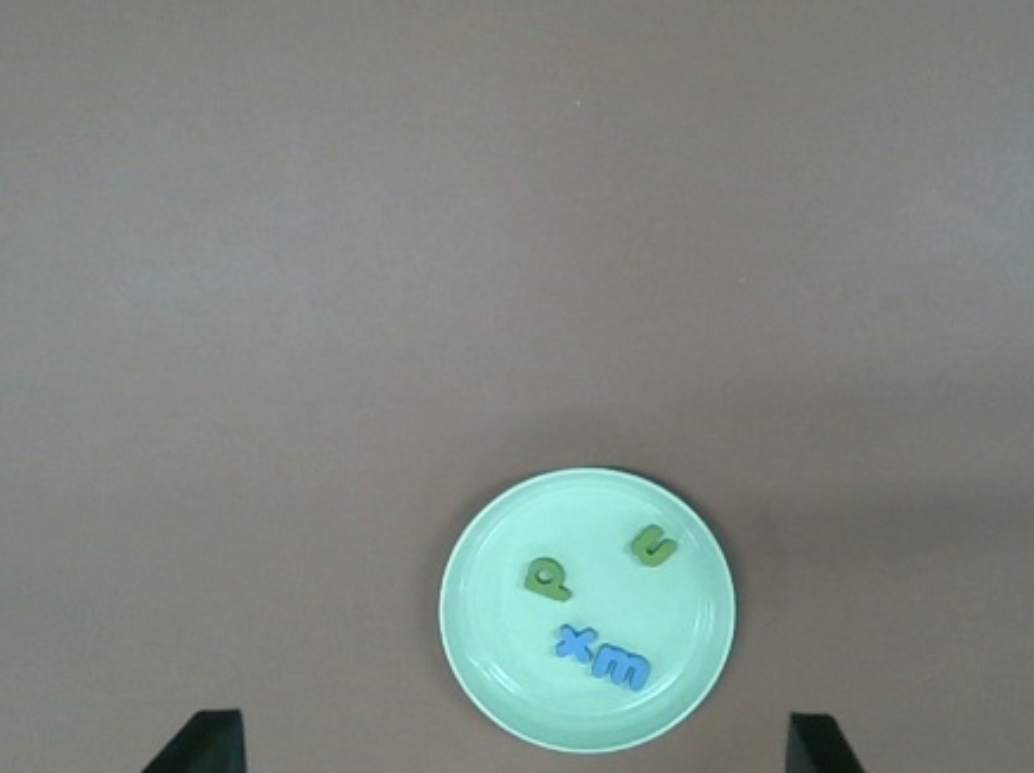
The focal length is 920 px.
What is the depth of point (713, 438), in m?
0.631
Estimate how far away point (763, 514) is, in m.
0.637
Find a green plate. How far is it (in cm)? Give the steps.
Pixel: (590, 585)
Edge pixels: (441, 609), (734, 609)
Apparent span = 734 - 441 = 293 px
True span ≈ 19.9 cm
Distance from the camera = focal length · true span / apparent span = 920 · 19.9 / 293 = 62.5 cm
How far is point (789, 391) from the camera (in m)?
0.627
